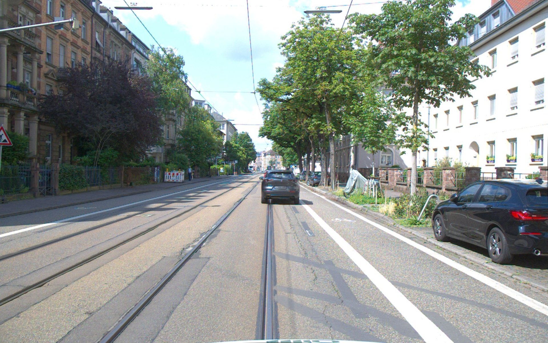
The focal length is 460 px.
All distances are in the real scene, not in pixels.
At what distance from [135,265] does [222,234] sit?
150 inches

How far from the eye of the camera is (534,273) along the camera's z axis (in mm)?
7364

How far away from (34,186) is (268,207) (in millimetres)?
11129

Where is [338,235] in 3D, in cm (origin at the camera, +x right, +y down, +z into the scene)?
(146, 154, 1114)

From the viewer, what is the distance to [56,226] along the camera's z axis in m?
12.1

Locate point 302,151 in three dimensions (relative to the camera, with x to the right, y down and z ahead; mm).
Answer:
(3776, -2583, 71817)

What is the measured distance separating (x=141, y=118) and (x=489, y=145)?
24.2m

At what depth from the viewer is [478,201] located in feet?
30.5

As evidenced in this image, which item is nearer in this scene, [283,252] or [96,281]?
[96,281]

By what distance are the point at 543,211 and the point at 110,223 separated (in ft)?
34.3

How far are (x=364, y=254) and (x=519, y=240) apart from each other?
264cm

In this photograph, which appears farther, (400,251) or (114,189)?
(114,189)

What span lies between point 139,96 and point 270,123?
92.6 ft

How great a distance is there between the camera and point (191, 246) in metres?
9.33

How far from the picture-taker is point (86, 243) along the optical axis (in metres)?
9.42

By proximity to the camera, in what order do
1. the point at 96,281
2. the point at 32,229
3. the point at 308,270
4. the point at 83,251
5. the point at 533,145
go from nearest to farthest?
1. the point at 96,281
2. the point at 308,270
3. the point at 83,251
4. the point at 32,229
5. the point at 533,145

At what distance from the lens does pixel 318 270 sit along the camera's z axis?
23.5 feet

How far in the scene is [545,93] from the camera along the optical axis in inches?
993

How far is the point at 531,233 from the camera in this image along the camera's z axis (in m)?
7.66

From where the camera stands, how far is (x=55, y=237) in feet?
33.5

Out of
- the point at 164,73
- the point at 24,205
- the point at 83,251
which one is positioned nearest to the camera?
the point at 83,251

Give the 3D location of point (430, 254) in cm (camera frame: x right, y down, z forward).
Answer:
(299, 162, 908)

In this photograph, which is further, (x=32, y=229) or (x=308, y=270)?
(x=32, y=229)
